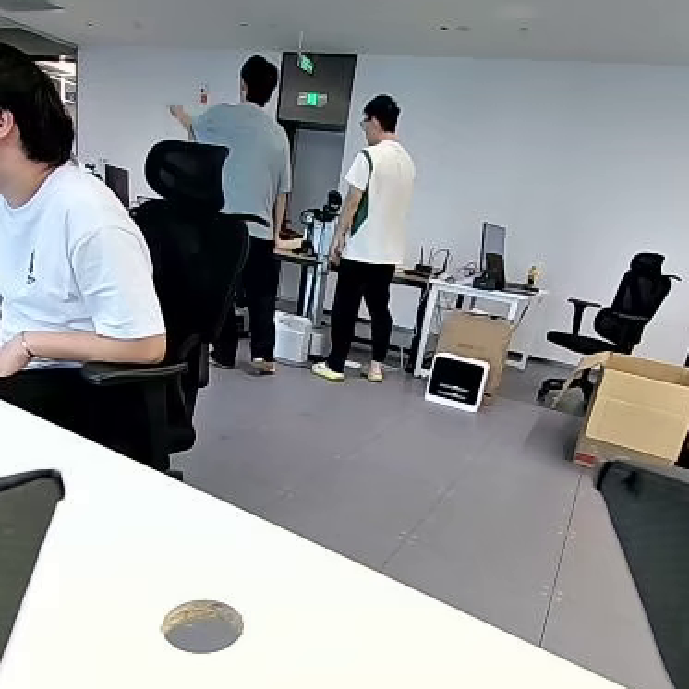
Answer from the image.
**Question:** Looking at this picture, how long is the sleeve at 109,261 (m)? Return JSON.
**Answer:** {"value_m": 0.200}

**Question:** Before I pick it up, is the sleeve at 109,261 wider than 0.2 metres? Return JSON.
**Answer:** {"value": false}

